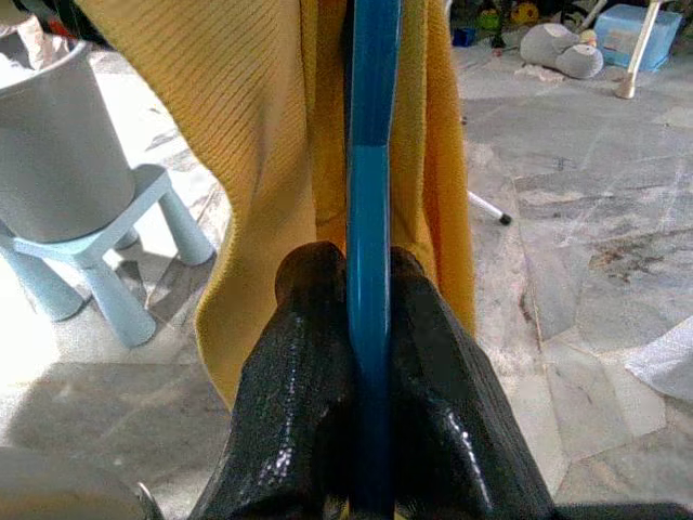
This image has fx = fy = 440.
point-to-point distance the small stool @ [97, 248]–the blue bar @ [369, 163]	92.1 cm
nearer item, the blue bar @ [369, 163] vs the small stool @ [97, 248]	The blue bar
camera-to-pixel [315, 144] distance	10.4 cm
less depth (pixel [617, 421] vs pixel [653, 186])	Pixel [617, 421]
camera depth of pixel [318, 295]	7.4 cm
